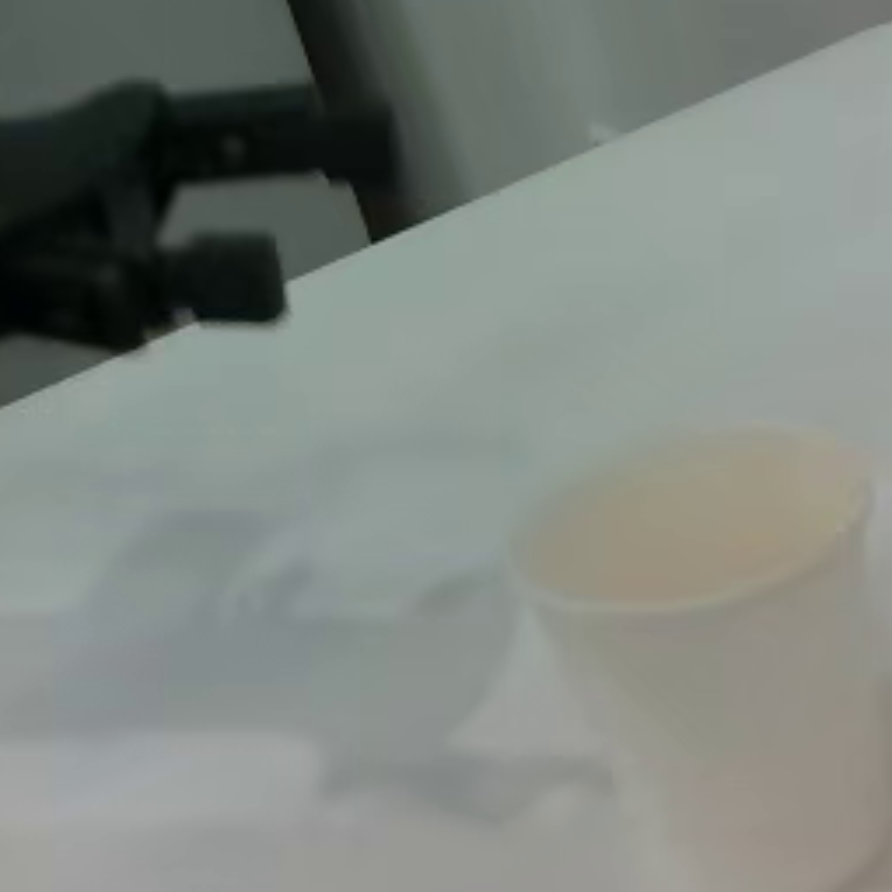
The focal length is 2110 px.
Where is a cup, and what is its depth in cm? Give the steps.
Position in the image: (715, 638)
Edge pixels: (584, 689), (886, 652)
Size in the image = √((886 - 584)² + (689 - 652)²) = 304 px
Real size ≈ 6.5 cm
Distance from the camera = focal length × real size / size in the image = 2110 × 6.5 / 304 = 45.1 cm
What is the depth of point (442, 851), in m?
0.496
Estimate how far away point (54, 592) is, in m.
0.668
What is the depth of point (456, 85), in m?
2.156
